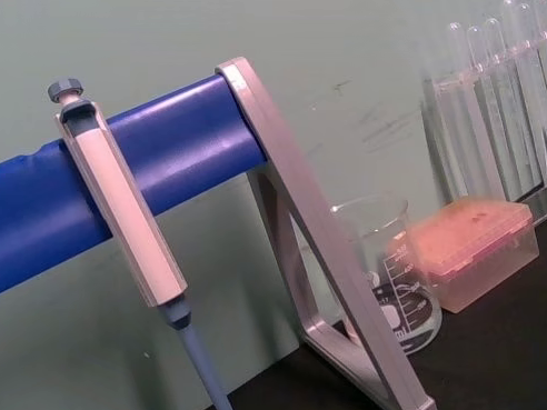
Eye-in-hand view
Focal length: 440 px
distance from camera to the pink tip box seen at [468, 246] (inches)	16
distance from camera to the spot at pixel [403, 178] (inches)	20
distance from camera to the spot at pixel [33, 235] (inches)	10
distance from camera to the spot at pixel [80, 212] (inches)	10
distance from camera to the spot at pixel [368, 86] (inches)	19
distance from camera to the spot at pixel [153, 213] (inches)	11
